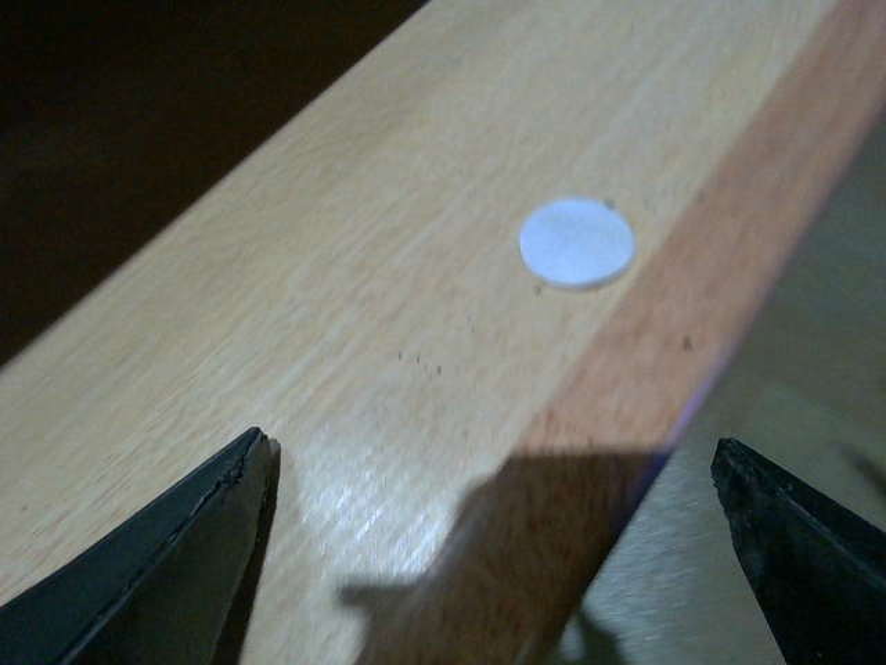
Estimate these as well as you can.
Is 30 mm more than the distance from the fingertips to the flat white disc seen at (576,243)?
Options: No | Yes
No
